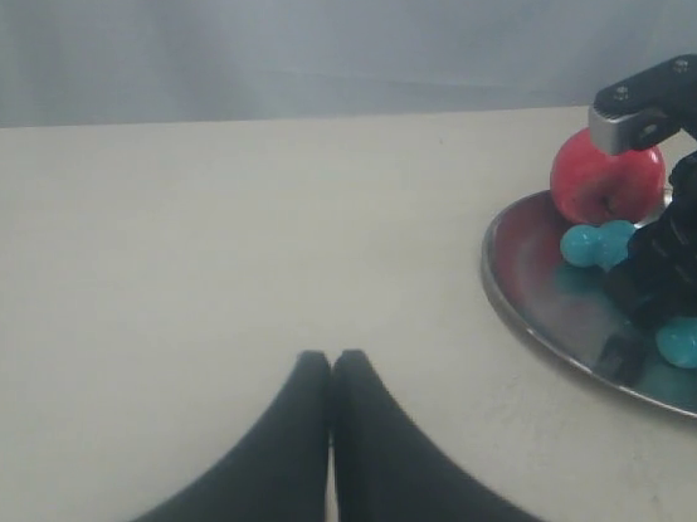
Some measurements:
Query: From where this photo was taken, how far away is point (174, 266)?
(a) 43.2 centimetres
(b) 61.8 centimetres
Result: (a)
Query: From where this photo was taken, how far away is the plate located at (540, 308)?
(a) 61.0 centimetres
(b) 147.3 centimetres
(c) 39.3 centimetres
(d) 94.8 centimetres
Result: (c)
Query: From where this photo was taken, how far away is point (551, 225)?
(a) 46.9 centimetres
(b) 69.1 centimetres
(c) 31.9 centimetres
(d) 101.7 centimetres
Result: (a)
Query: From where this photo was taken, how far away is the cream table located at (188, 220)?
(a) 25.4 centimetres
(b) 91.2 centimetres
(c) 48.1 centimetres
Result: (c)
